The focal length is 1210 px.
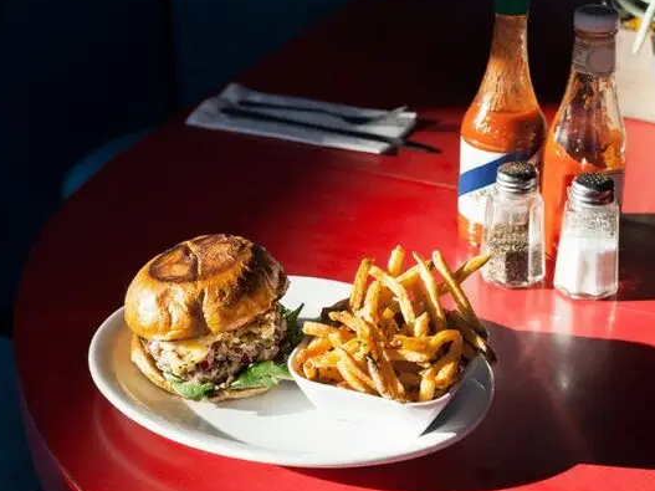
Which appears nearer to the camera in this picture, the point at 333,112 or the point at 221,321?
the point at 221,321

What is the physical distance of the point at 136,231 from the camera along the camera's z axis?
1.59 m

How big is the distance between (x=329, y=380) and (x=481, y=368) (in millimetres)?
162

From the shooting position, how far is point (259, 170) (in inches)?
68.8

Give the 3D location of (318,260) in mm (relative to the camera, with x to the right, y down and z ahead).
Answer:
(-11, 19, 1511)

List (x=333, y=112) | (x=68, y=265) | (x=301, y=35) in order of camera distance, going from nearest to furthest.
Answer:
(x=68, y=265) < (x=333, y=112) < (x=301, y=35)

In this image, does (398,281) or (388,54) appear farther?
(388,54)

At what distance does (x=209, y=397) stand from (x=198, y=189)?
0.55m

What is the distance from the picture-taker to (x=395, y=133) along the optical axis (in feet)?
6.03

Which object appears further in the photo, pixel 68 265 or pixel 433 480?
pixel 68 265

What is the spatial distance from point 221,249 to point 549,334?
0.38 meters

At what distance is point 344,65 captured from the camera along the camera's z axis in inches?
84.0

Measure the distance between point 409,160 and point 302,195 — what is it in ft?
0.64

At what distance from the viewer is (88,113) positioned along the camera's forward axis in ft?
10.7

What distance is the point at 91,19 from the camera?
3.19m

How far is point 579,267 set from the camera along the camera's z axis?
1.40 meters

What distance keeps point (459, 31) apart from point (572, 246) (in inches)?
39.9

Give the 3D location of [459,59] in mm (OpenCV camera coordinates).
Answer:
(238, -336, 2189)

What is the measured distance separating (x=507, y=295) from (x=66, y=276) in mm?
534

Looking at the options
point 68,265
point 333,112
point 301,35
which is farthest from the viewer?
point 301,35

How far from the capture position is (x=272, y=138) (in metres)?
1.84

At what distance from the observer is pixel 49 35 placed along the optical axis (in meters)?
3.05

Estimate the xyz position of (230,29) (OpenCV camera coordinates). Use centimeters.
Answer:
(-27, -60, 334)
